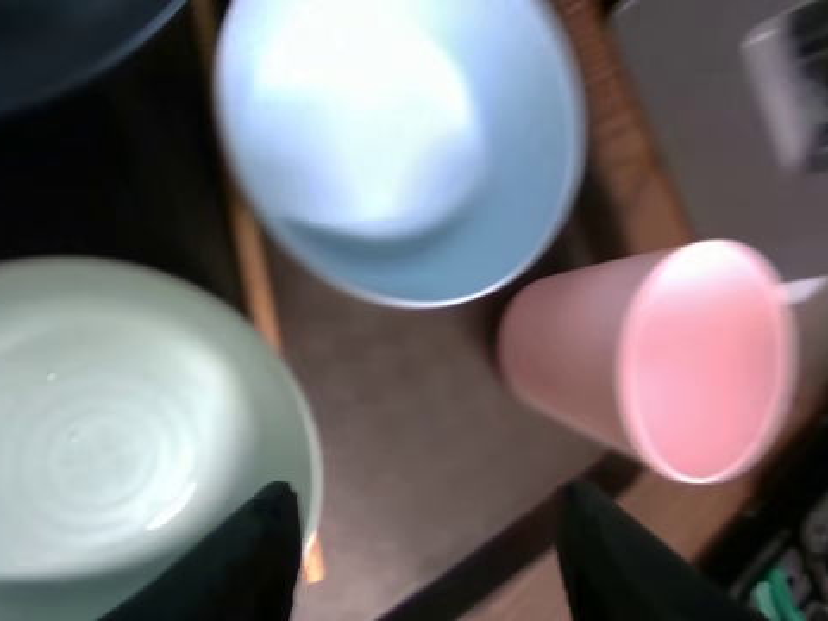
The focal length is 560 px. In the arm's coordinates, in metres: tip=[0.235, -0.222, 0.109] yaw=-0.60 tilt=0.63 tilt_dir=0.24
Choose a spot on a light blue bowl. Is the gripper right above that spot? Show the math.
Light blue bowl: pixel (402, 102)
Where the gripper would land: (296, 419)
Error right in the image ≈ 0.044 m
Error up in the image ≈ 0.113 m
Image right, in the arm's axes = (cos(yaw), sin(yaw)) = (cos(-0.60), sin(-0.60)) = (0.825, -0.565)
Image up, in the arm's axes = (-sin(yaw), cos(yaw)) = (0.565, 0.825)
Move = error right × image right + error up × image up = 0.044 × (0.825, -0.565) + 0.113 × (0.565, 0.825) = (0.100, 0.068) m
Goal = tip + move = (0.235, -0.222) + (0.100, 0.068) = (0.335, -0.154) m
Length of the move = √(0.100² + 0.068²) = 0.121 m
Lined up (within 0.02 m)? 0.121 ≥ 0.02, so no
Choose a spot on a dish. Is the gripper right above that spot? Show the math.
Dish: pixel (87, 407)
Where the gripper would land: (296, 419)
Error right in the image ≈ -0.059 m
Error up in the image ≈ 0.003 m
Image right, in the arm's axes = (cos(yaw), sin(yaw)) = (cos(-0.60), sin(-0.60)) = (0.825, -0.565)
Image up, in the arm's axes = (-sin(yaw), cos(yaw)) = (0.565, 0.825)
Move = error right × image right + error up × image up = -0.059 × (0.825, -0.565) + 0.003 × (0.565, 0.825) = (-0.047, 0.036) m
Goal = tip + move = (0.235, -0.222) + (-0.047, 0.036) = (0.188, -0.186) m
Length of the move = √((-0.047)² + 0.036²) = 0.059 m
Lined up (within 0.02 m)? 0.059 ≥ 0.02, so no
